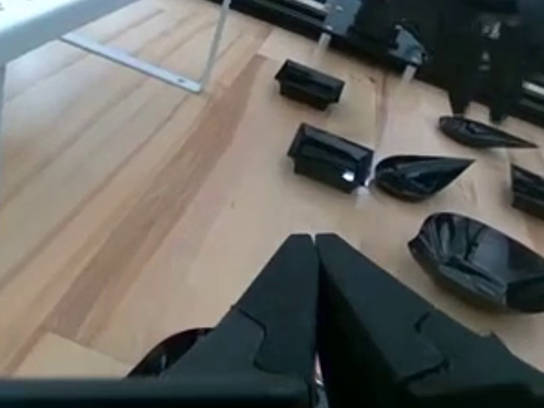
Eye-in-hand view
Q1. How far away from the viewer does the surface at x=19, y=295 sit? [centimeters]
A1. Maybe 27.9 cm.

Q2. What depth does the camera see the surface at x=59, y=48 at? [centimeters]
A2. Roughly 49.9 cm.

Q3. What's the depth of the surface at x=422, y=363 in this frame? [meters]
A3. That's 0.063 m.

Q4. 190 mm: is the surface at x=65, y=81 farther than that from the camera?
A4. Yes

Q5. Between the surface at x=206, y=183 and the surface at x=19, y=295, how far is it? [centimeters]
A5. Straight line: 15.4 cm.

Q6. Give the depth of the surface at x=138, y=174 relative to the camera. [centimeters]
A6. It's 38.8 cm away.

